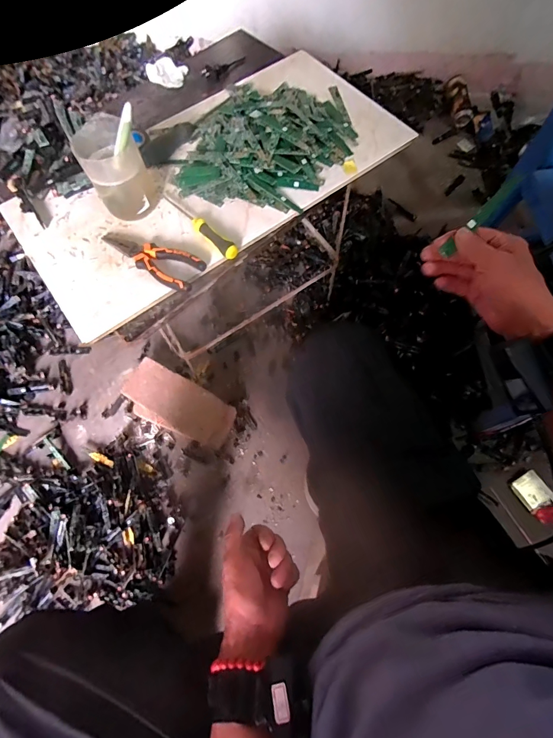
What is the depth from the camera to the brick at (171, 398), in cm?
84.7
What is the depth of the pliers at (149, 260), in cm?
50.2
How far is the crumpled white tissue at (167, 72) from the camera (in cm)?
66.4
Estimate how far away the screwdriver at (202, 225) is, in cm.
52.3
